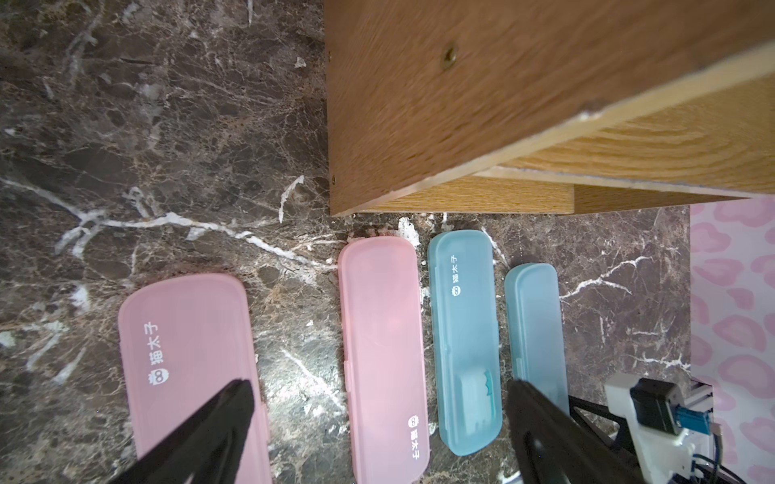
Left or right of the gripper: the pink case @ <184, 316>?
left
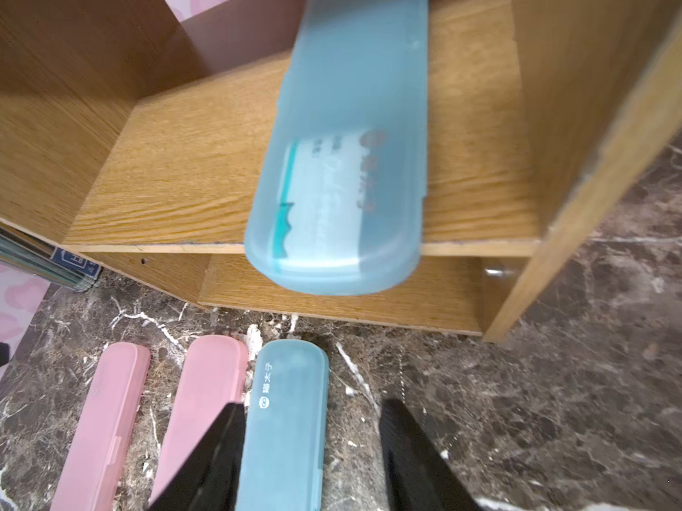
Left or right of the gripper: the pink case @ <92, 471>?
left
